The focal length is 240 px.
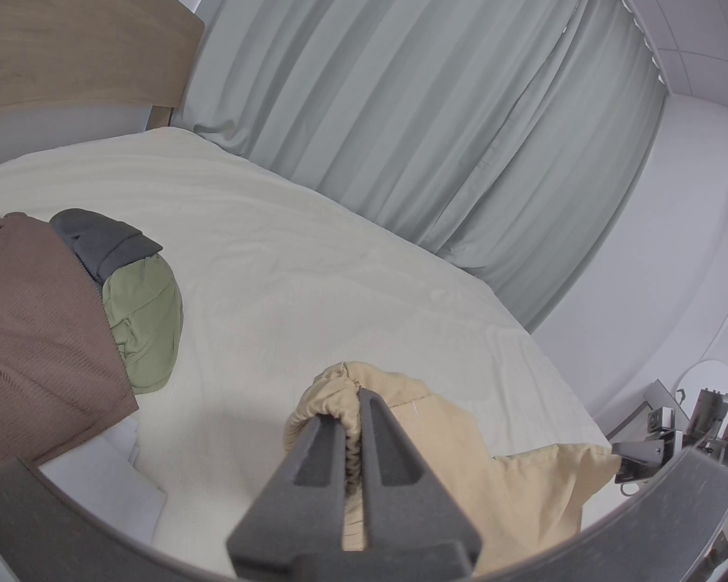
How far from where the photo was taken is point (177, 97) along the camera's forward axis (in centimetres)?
63.1

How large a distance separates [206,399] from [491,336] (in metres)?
0.80

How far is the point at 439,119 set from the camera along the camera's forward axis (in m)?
0.93

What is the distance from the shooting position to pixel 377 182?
3.595 feet

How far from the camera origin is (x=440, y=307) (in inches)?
27.88

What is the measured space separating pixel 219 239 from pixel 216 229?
0.03 meters

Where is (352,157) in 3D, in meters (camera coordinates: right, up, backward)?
(-0.047, 0.604, -1.003)

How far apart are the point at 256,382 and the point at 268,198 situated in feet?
1.90

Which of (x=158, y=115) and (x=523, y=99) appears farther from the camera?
(x=523, y=99)

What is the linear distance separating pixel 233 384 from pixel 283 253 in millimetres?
302

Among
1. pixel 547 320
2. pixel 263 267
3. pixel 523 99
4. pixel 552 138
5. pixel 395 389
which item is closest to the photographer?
pixel 395 389

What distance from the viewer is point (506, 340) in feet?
2.67

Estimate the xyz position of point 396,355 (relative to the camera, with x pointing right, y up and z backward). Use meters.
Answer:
(0.055, -0.110, -0.413)

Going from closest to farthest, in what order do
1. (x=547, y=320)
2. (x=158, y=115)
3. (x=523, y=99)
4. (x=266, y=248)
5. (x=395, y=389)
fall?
(x=395, y=389)
(x=266, y=248)
(x=158, y=115)
(x=523, y=99)
(x=547, y=320)

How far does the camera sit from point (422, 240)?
1304 mm

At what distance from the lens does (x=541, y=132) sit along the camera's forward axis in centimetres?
98.5

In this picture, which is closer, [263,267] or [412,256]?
[263,267]

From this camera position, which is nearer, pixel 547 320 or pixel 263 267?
pixel 263 267

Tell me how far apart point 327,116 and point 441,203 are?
28.10 inches

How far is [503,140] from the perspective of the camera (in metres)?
0.99

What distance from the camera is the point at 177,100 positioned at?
2.106ft

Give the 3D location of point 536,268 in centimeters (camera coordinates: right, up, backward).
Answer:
(122.2, 13.9, -151.9)

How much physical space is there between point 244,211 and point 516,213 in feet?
4.62
